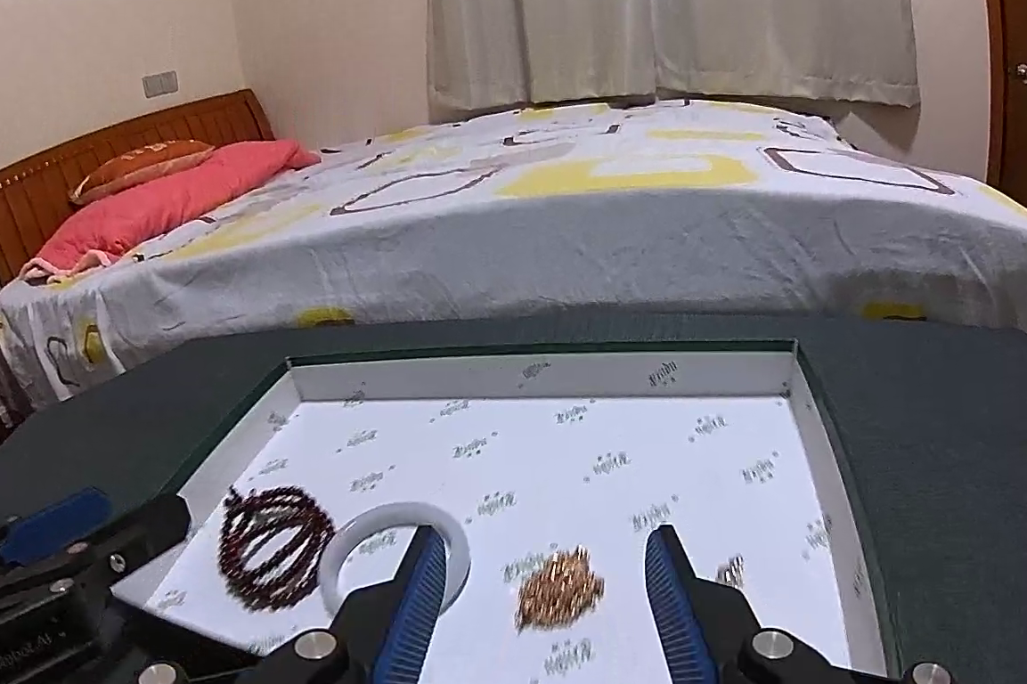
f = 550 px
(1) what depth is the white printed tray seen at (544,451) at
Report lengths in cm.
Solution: 28.6 cm.
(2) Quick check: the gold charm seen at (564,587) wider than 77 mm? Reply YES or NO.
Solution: NO.
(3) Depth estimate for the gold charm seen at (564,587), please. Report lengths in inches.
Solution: 8.1 in.
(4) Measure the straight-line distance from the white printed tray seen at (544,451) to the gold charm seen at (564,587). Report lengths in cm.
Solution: 9.3 cm.
